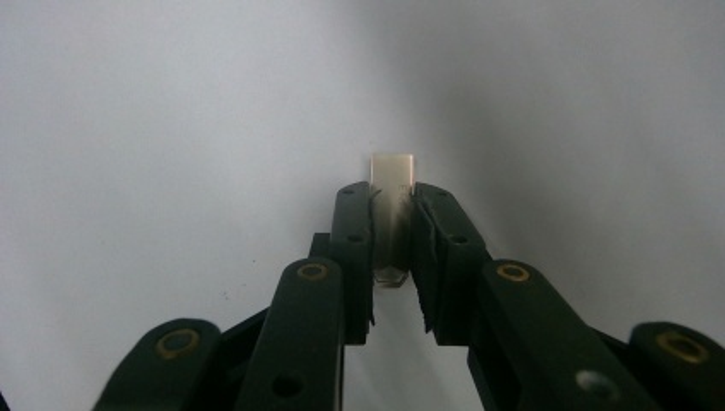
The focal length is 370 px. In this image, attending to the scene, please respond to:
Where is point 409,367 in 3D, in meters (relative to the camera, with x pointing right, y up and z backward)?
(0.014, -0.048, -0.109)

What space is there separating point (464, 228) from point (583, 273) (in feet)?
0.19

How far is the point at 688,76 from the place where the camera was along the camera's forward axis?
0.375 feet

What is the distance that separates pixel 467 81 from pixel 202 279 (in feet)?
0.33

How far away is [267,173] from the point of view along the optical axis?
4.40 inches

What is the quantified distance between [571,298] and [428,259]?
0.06 meters

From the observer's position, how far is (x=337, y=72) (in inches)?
4.47

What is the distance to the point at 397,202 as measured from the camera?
0.307 feet

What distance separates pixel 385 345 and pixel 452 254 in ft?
0.16

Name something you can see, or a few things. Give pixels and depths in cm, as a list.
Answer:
- small metal plug [392, 201]: 9.4 cm

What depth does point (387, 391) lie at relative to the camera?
4.28 inches

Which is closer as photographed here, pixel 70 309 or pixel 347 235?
pixel 347 235

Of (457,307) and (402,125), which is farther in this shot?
(402,125)

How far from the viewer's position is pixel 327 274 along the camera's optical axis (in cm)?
7.0

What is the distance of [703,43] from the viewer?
11.5cm

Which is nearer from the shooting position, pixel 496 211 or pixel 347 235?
pixel 347 235

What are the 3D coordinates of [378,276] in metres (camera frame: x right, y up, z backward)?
(0.004, -0.018, -0.093)

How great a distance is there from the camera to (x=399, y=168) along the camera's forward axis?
0.10m
